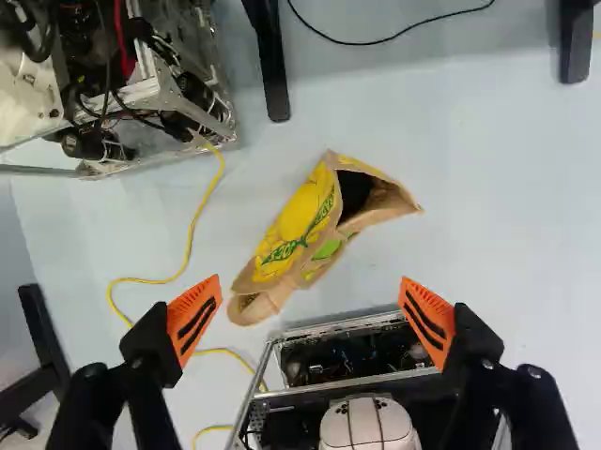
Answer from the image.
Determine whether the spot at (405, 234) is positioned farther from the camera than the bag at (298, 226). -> Yes.
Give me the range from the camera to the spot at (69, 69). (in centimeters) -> That's 35.7 cm.
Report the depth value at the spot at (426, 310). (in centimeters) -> The spot at (426, 310) sits about 14.0 cm away.
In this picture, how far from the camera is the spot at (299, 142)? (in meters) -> About 0.714 m.
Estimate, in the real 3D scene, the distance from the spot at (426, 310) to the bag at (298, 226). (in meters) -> Approximately 0.488 m.
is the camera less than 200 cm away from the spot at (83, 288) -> Yes.
